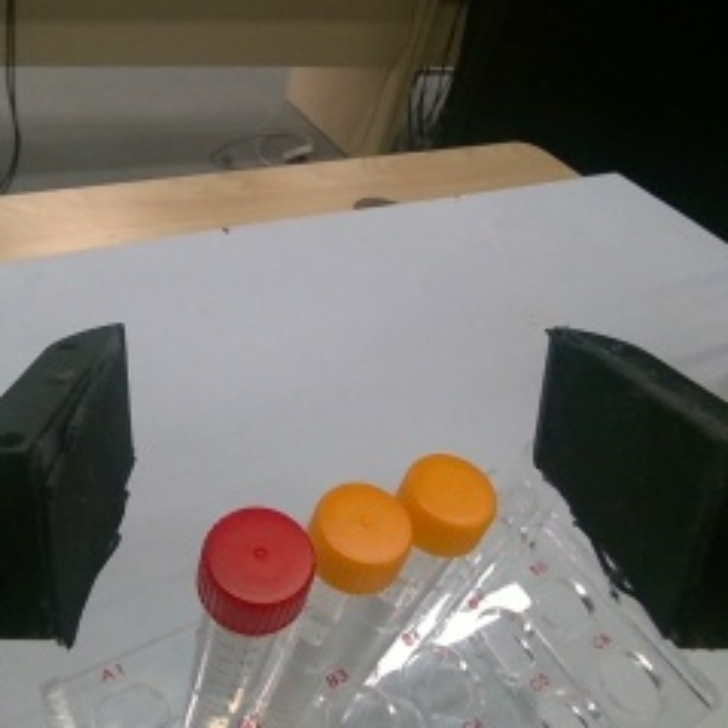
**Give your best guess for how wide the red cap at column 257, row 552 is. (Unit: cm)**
~2.0 cm

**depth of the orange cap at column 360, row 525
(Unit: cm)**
~13.5 cm

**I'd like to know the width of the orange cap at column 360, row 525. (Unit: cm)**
~1.9 cm

